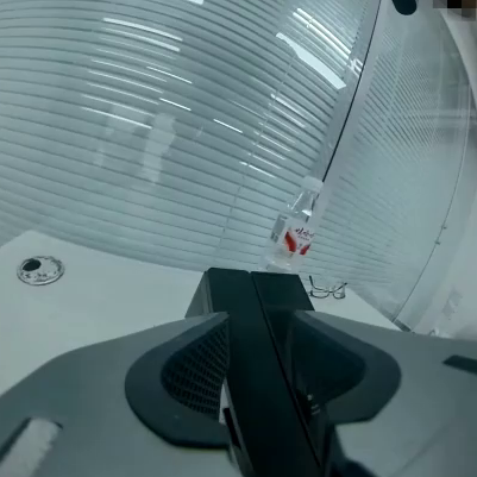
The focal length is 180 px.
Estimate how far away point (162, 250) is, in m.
0.318
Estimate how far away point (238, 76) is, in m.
0.262
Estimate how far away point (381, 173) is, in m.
0.467
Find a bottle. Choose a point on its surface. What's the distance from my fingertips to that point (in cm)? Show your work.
Where the fingertips would meet: at (271, 308), depth ≈ 11.0 cm
Bottle: at (290, 237), depth ≈ 25.9 cm
Forward = object depth - fingertip depth = 25.9 - 11.0 = 14.9 cm
Right of the fingertips ≈ 3.8 cm
Down from the fingertips ≈ -3.8 cm
Straight-line distance = √(forward² + right² + down²) = √(14.9² + 3.8² + (-3.8)²) = 15.8 cm
